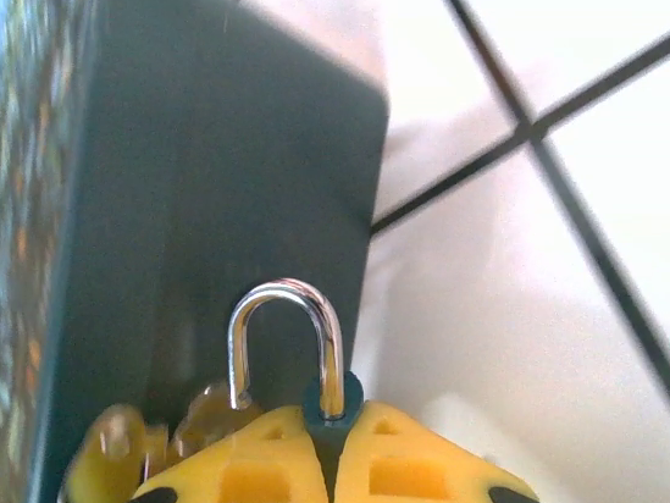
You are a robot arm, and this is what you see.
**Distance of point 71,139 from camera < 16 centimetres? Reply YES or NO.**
YES

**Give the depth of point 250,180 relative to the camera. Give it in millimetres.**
approximately 91 millimetres

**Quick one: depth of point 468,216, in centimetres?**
approximately 10.7 centimetres

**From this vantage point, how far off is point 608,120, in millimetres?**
approximately 92 millimetres

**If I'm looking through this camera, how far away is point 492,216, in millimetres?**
approximately 104 millimetres

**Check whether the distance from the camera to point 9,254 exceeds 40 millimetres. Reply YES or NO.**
YES

